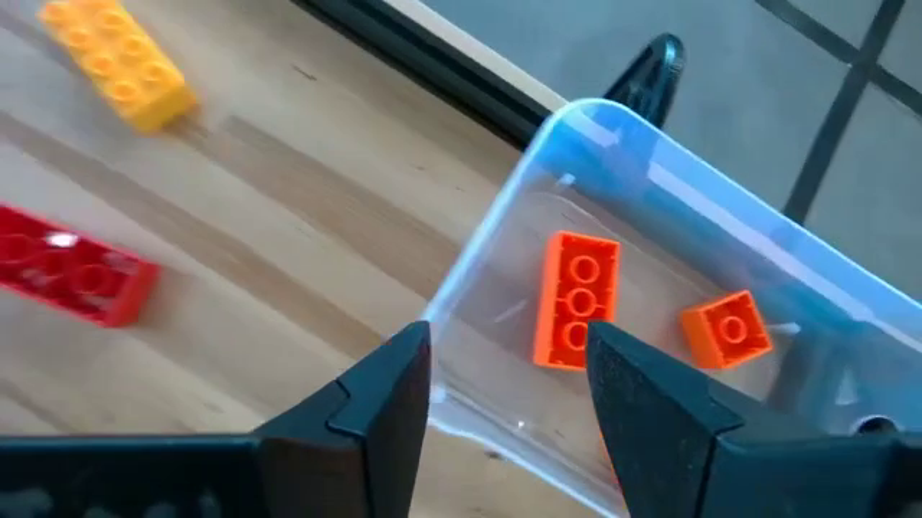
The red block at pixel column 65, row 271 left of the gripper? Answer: yes
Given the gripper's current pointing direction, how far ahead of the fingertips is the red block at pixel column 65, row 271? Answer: 85 mm
